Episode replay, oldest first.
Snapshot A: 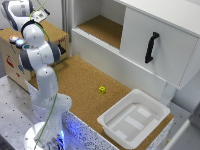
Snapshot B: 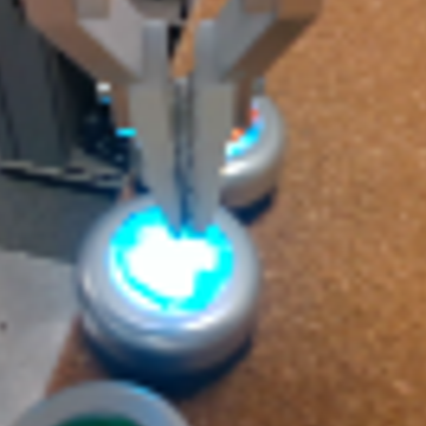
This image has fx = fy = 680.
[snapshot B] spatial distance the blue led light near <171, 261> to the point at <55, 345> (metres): 0.55
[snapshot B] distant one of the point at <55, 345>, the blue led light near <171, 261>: point at <55, 345>
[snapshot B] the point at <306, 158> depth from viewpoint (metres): 0.33
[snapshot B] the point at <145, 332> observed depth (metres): 0.24
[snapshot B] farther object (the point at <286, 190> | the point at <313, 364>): point at <286, 190>
